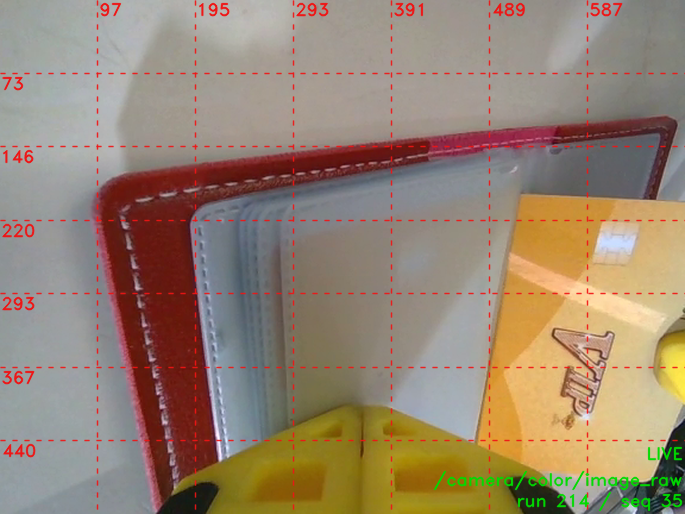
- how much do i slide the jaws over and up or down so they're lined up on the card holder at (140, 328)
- 3.1 centimeters to the left / 3.5 centimeters up
